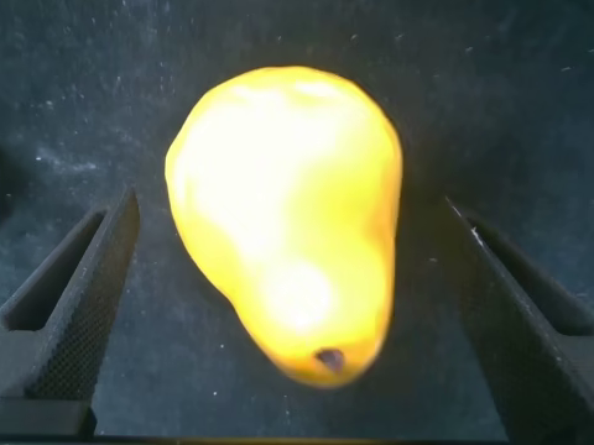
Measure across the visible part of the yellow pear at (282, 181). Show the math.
Physical size: about 6.7 cm
Endpoints: (269, 357), (291, 67)
Apparent size = sqrt((291 - 269)^2 + (357 - 67)^2) = 291 px
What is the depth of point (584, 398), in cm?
6.6
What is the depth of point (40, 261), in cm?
16.2
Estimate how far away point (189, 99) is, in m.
0.135
